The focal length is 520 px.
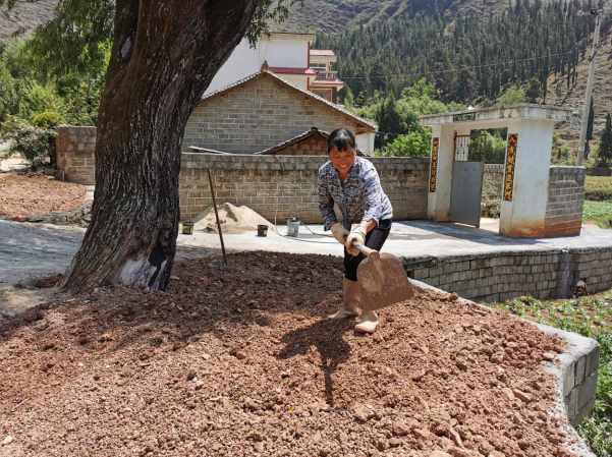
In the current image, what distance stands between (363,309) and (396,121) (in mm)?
53232

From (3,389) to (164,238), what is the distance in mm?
2069

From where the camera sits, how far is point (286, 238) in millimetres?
11602

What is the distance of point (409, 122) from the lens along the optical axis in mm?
55469

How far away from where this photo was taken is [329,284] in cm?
564

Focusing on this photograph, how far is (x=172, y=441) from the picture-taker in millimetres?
2713

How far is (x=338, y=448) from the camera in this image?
8.80 feet

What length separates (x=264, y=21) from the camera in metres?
9.62

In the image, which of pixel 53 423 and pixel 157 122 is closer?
pixel 53 423

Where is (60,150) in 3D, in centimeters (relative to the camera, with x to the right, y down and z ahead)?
(-717, -229, 1525)

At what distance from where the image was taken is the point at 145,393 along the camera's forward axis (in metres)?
3.07

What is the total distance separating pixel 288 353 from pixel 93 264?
89.7 inches

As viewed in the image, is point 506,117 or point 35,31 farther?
point 506,117

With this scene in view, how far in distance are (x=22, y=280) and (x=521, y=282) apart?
8773 mm

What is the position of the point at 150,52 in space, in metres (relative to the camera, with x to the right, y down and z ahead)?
(-1.43, -1.62, 4.80)

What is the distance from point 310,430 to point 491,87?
266 feet

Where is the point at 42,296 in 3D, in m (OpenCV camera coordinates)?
(-2.39, 0.62, 4.73)

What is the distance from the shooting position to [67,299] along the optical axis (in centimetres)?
449

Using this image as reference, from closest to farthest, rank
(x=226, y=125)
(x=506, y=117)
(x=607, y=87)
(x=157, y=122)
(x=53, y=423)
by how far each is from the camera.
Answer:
1. (x=53, y=423)
2. (x=157, y=122)
3. (x=506, y=117)
4. (x=226, y=125)
5. (x=607, y=87)

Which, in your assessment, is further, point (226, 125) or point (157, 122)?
point (226, 125)

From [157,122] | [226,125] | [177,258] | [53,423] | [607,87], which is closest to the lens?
[53,423]

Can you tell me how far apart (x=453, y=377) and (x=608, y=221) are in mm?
16390

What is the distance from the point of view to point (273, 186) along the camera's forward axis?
532 inches
